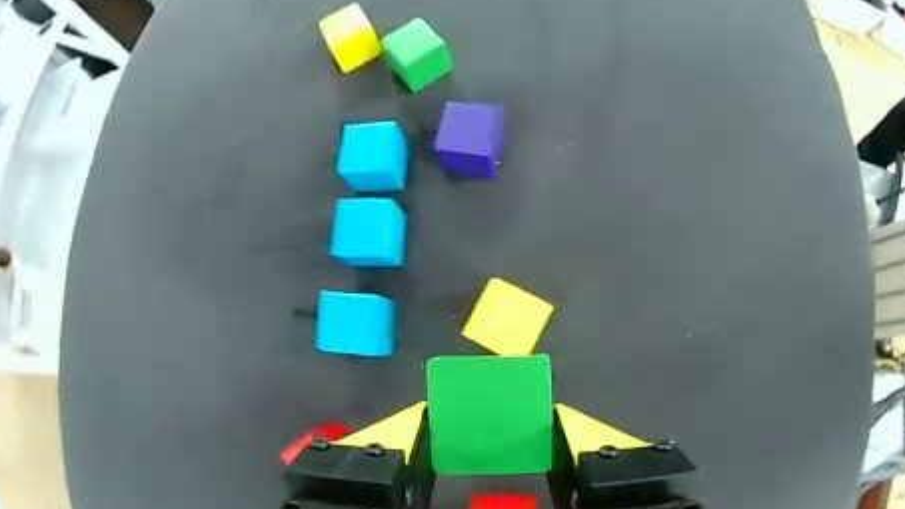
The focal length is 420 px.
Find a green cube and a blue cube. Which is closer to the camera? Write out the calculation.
Green cube: pixel (490, 406), depth ≈ 9.9 cm
Blue cube: pixel (356, 324), depth ≈ 19.4 cm
Compare the depths: 9.9 < 19.4
Answer: green cube
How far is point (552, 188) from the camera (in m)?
0.237
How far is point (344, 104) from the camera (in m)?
0.255
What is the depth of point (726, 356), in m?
0.211
